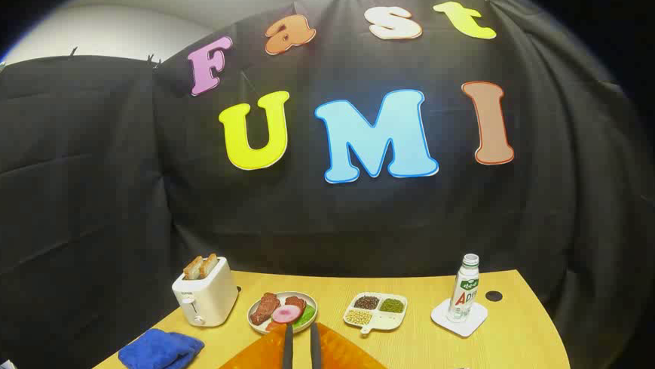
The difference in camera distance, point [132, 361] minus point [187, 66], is -68.4 centimetres.
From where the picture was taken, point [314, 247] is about 86.6 centimetres away.
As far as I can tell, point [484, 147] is 70.4 centimetres from the camera.
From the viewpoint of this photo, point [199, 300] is 50.3 centimetres away.
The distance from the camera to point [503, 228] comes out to 69.6 centimetres.
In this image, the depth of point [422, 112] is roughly 74.8 centimetres.
